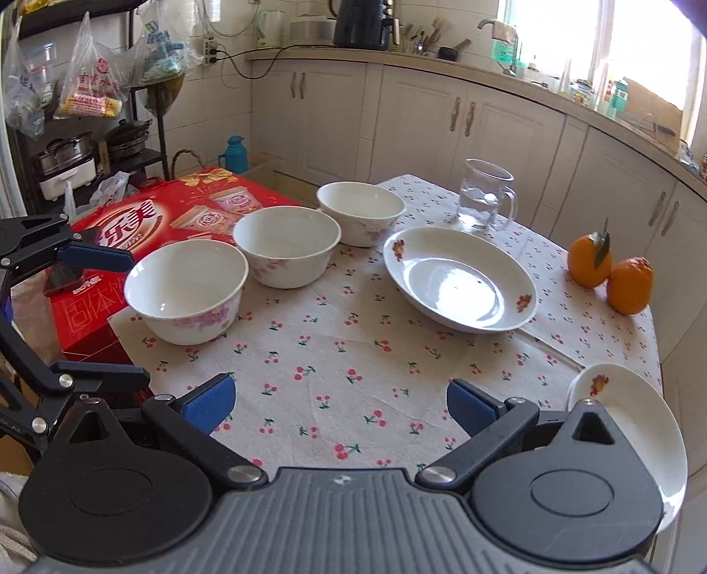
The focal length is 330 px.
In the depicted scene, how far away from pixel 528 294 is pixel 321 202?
0.853 feet

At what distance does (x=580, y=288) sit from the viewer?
406 mm

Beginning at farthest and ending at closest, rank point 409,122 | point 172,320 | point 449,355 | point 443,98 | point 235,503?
point 409,122 → point 443,98 → point 449,355 → point 172,320 → point 235,503

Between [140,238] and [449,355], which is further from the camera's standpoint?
[140,238]

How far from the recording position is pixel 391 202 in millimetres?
415

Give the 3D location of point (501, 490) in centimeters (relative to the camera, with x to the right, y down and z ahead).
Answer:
(2.8, 3.2, 4.6)

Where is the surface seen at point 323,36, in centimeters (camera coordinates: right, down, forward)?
(-9.3, -133.9, 124.9)

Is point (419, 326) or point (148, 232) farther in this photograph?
point (148, 232)

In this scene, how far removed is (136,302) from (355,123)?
4.498ft

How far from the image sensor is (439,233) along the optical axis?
1.315 feet

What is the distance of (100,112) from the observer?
733 mm

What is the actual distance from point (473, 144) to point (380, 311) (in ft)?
3.46

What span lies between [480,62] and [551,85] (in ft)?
1.24

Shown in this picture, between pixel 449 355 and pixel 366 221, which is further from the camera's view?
pixel 366 221

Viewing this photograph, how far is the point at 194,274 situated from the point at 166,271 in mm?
28

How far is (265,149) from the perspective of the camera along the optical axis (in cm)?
174.5

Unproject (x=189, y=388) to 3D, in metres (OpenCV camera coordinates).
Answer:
(-0.120, 0.067, 0.233)

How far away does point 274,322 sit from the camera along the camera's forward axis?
29.7cm

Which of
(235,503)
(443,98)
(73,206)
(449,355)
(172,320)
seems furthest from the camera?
(443,98)

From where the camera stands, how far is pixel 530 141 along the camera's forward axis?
3.003 feet

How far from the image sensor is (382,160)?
52.87 inches

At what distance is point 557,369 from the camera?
28.6 cm

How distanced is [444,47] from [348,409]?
68.19 inches
